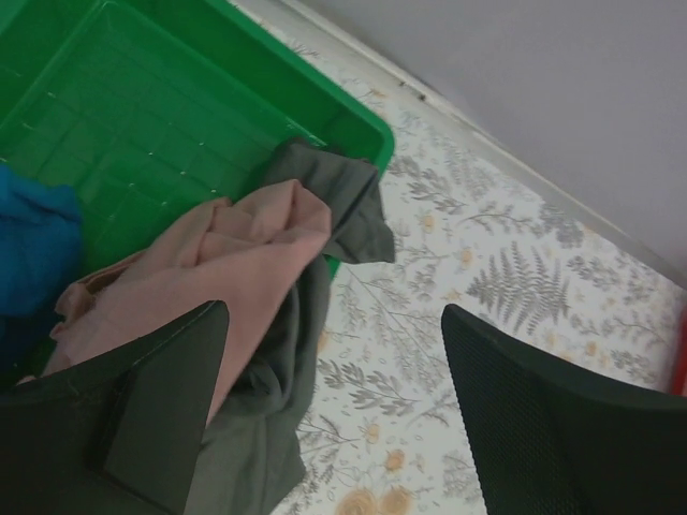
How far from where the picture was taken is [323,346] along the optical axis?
0.359m

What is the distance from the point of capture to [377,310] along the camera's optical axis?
38.3 centimetres

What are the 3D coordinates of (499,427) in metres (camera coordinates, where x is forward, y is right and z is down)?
(0.098, 0.039, 0.039)

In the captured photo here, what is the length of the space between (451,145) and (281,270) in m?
0.292

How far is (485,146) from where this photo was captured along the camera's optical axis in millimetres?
454

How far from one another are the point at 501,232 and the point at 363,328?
195 millimetres

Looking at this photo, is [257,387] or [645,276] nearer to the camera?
[257,387]

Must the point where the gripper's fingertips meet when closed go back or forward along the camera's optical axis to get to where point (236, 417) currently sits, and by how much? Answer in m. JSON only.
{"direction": "forward", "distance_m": 0.058}

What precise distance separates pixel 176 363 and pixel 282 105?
0.278m

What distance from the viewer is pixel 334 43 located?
0.383 metres

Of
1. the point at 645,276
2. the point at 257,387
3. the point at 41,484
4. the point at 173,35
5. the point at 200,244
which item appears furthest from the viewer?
the point at 645,276

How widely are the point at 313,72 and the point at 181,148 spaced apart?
0.114m

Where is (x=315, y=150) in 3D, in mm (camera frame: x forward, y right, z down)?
(282, -13, -74)

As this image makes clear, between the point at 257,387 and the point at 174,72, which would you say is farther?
the point at 174,72

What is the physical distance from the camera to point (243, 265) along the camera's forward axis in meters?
0.205

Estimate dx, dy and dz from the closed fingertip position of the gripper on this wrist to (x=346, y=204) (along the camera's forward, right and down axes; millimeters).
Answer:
(116, 8, -54)

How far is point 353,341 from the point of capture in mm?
371

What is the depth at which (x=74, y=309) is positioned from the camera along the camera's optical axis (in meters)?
0.240

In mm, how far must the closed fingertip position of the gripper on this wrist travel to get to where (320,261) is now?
122

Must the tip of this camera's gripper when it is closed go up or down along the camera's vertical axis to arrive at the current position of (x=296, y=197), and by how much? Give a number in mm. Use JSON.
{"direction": "up", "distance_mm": 58}

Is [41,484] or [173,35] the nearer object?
[41,484]

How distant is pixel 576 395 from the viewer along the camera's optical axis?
0.231ft

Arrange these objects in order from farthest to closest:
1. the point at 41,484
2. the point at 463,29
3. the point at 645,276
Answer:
1. the point at 645,276
2. the point at 463,29
3. the point at 41,484

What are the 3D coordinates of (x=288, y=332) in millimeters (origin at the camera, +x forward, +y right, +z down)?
(236, -26, 40)

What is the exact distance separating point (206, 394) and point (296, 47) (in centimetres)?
32.7

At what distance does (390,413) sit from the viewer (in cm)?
38.4

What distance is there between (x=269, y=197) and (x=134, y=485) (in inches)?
7.87
